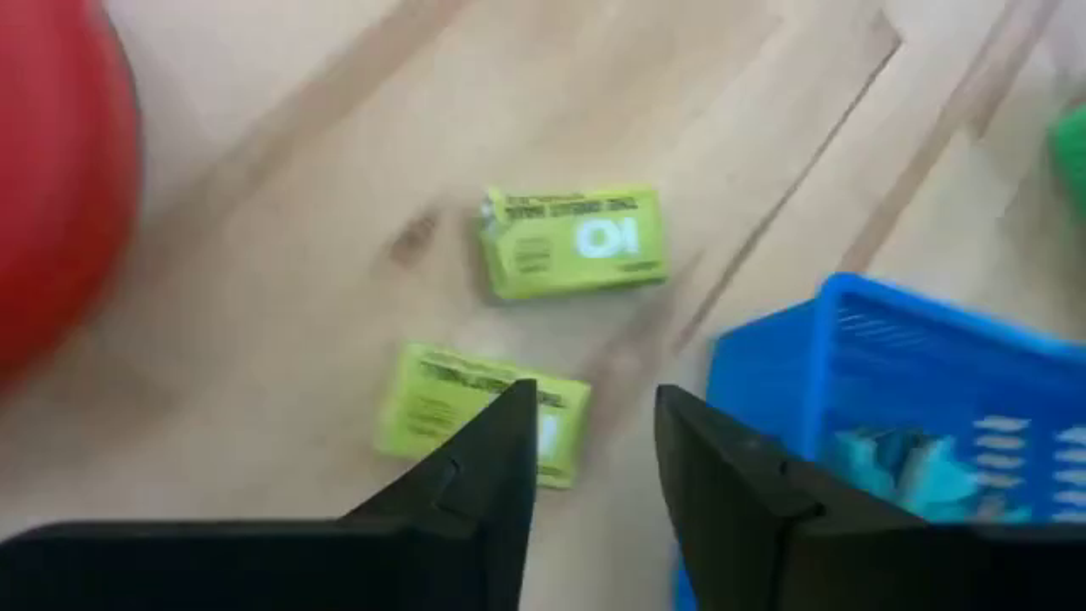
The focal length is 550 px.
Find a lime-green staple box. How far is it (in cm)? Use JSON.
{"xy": [570, 243], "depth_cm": 19.2}
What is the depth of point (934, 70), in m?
0.316
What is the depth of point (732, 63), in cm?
25.4
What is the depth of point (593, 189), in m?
0.217
